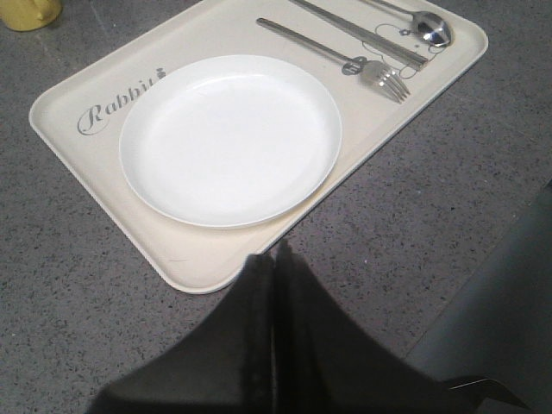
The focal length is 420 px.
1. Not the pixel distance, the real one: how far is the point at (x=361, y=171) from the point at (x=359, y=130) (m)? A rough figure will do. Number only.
0.04
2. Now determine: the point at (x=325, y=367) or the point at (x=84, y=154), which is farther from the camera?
point at (x=84, y=154)
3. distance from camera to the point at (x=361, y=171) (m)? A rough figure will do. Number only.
0.35
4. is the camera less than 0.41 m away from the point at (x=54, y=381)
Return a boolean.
true
